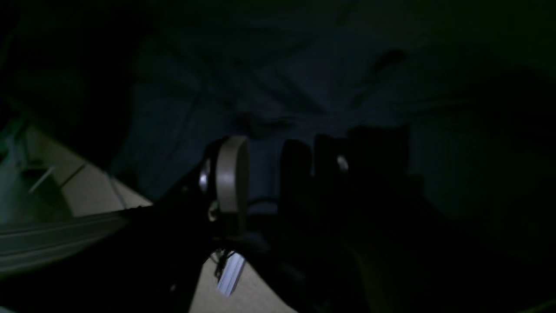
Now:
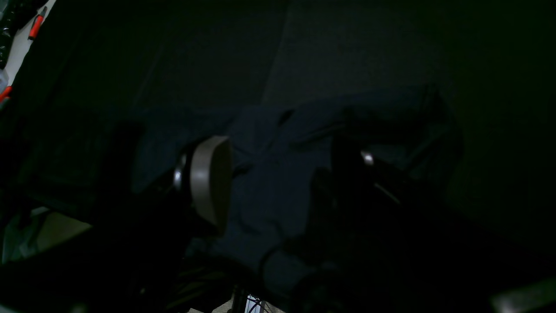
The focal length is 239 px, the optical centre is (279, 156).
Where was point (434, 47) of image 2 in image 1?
out of view
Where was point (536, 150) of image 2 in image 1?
out of view
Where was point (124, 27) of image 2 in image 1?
out of view
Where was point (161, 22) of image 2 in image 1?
out of view
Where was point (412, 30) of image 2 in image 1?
out of view
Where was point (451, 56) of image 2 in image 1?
out of view
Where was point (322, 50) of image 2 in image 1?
out of view
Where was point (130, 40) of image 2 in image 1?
out of view
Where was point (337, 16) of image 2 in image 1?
out of view
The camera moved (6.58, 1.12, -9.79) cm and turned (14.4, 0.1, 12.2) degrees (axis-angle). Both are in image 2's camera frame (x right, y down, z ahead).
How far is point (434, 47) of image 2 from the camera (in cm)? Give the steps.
In image 1: out of view, so can't triangulate
Depth ≈ 33.3 cm
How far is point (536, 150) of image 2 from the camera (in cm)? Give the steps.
In image 1: out of view, so can't triangulate
Depth ≈ 26.6 cm
